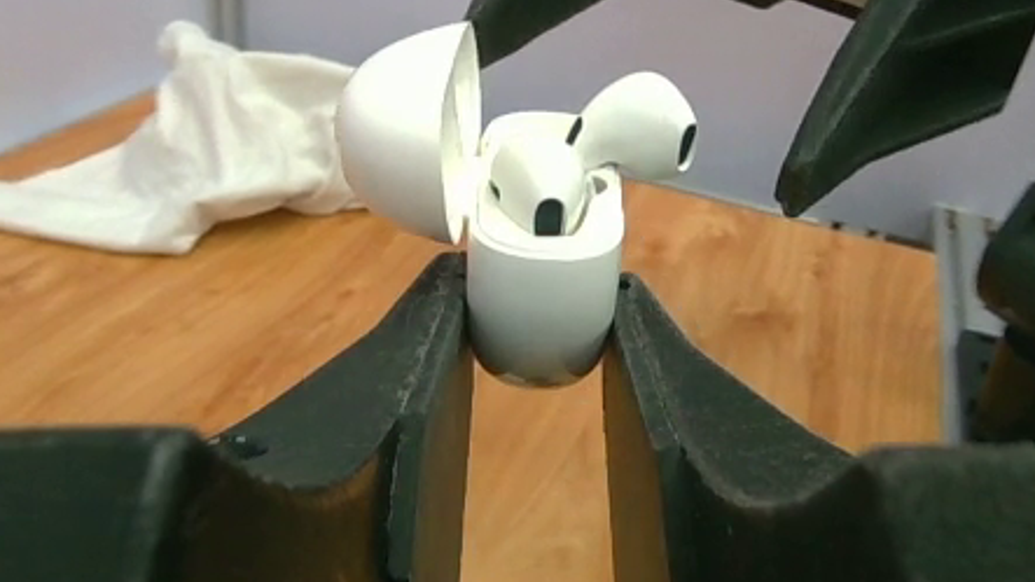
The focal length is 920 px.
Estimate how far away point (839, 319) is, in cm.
61.9
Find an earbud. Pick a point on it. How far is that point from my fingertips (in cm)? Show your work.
Where the fingertips would meet: at (537, 283), depth: about 14.9 cm
Earbud: at (634, 127), depth: about 12.6 cm
Ahead = object depth - fingertip depth = 12.6 - 14.9 = -2.3 cm
Right of the fingertips: about 1.3 cm
Down from the fingertips: about -2.4 cm
Total distance = sqrt(ahead^2 + right^2 + down^2) = sqrt((-2.3)^2 + 1.3^2 + (-2.4)^2) = 3.6 cm
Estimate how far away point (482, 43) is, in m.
0.192
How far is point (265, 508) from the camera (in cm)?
4.3
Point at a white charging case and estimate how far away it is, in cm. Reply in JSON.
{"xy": [417, 150], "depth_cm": 11.4}
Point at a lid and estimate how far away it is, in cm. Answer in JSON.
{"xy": [412, 104], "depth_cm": 11.6}
